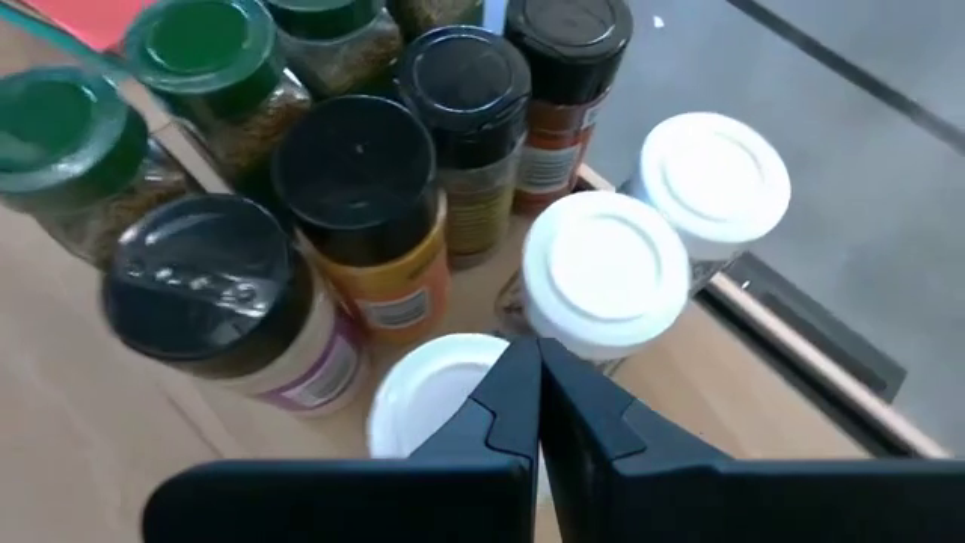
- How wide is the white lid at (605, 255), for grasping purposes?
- 4.3 centimeters
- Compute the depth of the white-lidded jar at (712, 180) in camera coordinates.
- 14.0 centimeters
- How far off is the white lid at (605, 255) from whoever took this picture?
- 12.8 centimeters
